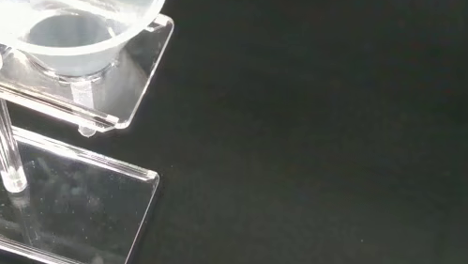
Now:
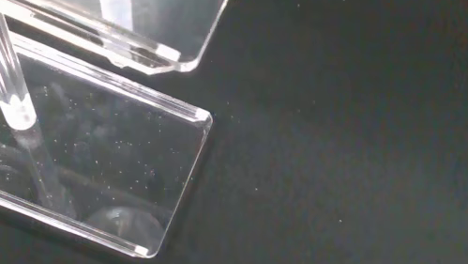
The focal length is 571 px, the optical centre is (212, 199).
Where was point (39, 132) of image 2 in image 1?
[29, 193]
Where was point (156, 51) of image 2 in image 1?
[105, 118]
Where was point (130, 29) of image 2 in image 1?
[91, 108]
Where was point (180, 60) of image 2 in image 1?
[118, 122]
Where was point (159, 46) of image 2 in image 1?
[108, 115]
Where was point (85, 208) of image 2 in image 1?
[64, 246]
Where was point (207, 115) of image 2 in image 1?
[155, 174]
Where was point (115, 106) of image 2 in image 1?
[87, 172]
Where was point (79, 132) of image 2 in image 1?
[59, 192]
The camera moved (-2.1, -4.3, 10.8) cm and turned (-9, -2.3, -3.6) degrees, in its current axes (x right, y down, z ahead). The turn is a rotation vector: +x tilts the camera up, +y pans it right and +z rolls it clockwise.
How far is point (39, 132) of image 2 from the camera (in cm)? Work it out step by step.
Match in image 1: (29, 193)
Lens distortion: small
With the camera's turn undone = (29, 193) rotated by (9, 2.3, 3.6) degrees = (55, 92)
Shift in y = 92 - 132 = -40 px
Pixels from centre = 92 - 199 = -107 px
Depth = (focal length × move down - pixels from centre × move ahead) / shift = (571 × (-4.3) - (-107) × 10.8) / (-40) = (-2455.3 - (-1155.6)) / (-40) = -1299.7 / (-40) = 32.5 cm
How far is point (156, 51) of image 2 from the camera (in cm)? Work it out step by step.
Match in image 1: (105, 118)
Lens distortion: small
With the camera's turn undone = (105, 118) rotated by (9, 2.3, 3.6) degrees = (133, 18)
Shift in y = 18 - 51 = -33 px
Pixels from centre = 18 - 199 = -181 px
Depth = (focal length × move down - pixels from centre × move ahead) / shift = (571 × (-4.3) - (-181) × 10.8) / (-33) = (-2455.3 - (-1954.8)) / (-33) = -500.5 / (-33) = 15.2 cm
